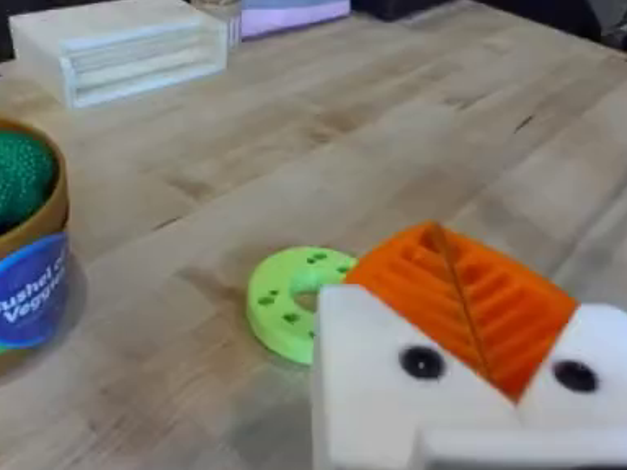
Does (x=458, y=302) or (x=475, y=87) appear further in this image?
(x=475, y=87)

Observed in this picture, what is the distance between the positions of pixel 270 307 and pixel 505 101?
446 millimetres

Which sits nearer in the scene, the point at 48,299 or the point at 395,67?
the point at 48,299

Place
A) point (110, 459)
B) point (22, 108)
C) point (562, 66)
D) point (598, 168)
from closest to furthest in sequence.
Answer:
point (110, 459), point (22, 108), point (598, 168), point (562, 66)

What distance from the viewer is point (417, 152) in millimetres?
567

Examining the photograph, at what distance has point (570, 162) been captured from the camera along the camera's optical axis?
0.590m

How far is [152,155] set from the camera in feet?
1.650

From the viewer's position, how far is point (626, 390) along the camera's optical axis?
115mm

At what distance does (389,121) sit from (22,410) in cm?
43.1

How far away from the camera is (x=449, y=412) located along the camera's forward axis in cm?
10.7

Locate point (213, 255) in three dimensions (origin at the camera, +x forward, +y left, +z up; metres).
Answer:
(0.417, 0.071, -0.014)

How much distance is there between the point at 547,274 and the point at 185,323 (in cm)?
26.8

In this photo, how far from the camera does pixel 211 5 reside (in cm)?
66.1

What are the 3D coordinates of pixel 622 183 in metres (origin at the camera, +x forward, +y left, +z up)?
(0.572, -0.291, 0.049)

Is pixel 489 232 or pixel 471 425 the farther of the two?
pixel 489 232

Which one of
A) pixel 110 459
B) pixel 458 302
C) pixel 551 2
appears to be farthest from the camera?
pixel 551 2

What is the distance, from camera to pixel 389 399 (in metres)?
0.108

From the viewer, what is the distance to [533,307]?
14.0 centimetres

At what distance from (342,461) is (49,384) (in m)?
0.270

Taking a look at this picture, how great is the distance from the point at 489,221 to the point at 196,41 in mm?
356

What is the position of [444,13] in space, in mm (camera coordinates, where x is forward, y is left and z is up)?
(895, -197, 333)

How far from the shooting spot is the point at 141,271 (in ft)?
1.293

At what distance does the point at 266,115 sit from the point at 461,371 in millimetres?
498
